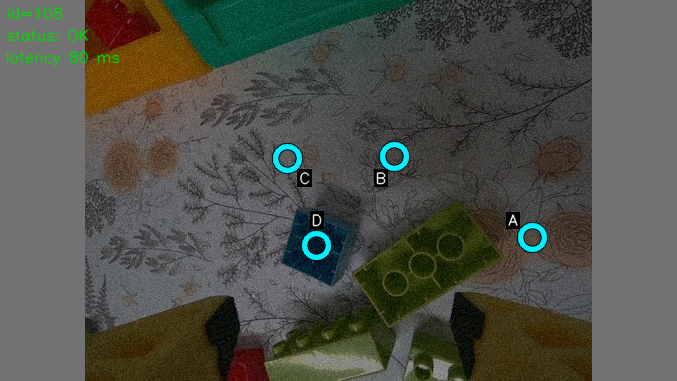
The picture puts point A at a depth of 151 mm.
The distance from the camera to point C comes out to 194 mm.
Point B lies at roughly 172 mm from the camera.
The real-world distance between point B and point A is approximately 79 mm.
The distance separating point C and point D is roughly 58 mm.
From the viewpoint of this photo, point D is 169 mm away.
